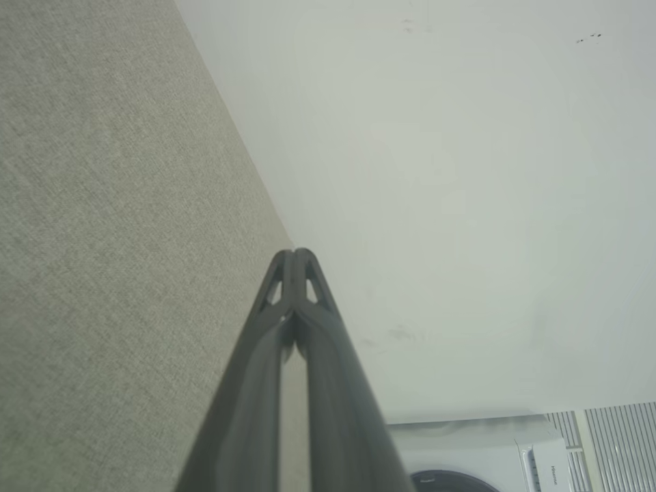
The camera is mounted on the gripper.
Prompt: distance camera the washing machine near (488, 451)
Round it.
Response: The camera sees the washing machine near (488, 451) at a depth of 1.14 meters.

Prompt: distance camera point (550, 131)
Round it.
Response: The camera sees point (550, 131) at a depth of 0.61 meters.

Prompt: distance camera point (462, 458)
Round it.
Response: The camera sees point (462, 458) at a depth of 1.13 meters.

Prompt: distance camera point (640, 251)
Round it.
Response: The camera sees point (640, 251) at a depth of 0.77 meters.

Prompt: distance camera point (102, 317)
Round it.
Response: The camera sees point (102, 317) at a depth of 0.17 meters.

